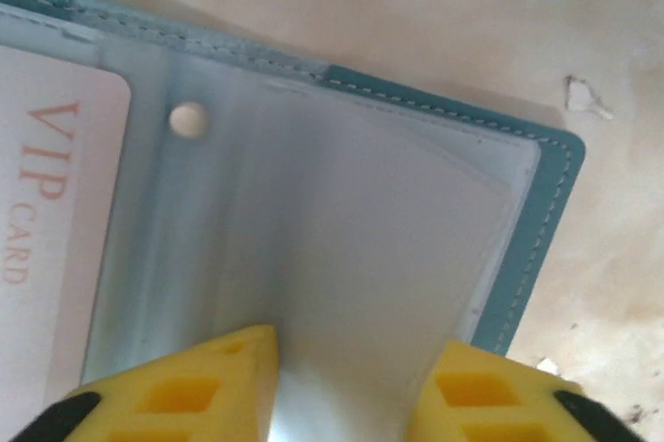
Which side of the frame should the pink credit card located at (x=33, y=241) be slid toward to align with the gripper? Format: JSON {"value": "right"}
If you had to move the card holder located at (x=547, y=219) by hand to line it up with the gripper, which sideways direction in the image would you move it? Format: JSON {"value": "left"}
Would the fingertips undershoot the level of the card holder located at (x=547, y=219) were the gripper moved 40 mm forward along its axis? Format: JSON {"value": false}
